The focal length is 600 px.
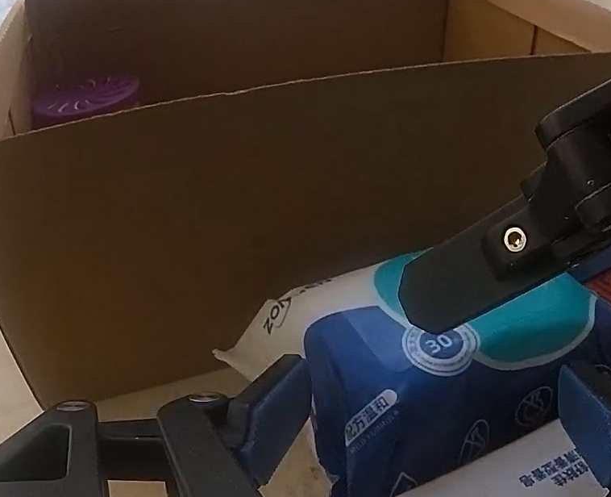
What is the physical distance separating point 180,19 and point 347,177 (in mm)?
234

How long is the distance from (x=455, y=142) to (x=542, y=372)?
0.305 ft

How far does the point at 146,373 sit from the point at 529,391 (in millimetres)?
147

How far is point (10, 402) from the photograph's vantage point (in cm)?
22.9

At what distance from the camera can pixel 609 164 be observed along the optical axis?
0.303 feet

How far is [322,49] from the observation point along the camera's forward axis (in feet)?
1.339

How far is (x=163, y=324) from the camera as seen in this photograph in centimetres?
21.8

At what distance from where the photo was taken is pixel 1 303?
0.186 meters

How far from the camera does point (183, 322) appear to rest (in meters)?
0.220

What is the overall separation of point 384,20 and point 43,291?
0.317 meters

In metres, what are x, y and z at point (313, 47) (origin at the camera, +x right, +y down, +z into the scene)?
(0.003, -0.142, 0.406)

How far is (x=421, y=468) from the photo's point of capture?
0.154 meters

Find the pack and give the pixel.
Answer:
(434, 391)

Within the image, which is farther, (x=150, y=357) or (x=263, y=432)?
(x=150, y=357)

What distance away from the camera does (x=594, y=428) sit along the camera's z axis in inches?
4.05

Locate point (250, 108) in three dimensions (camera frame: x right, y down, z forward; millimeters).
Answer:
(-18, -42, 178)
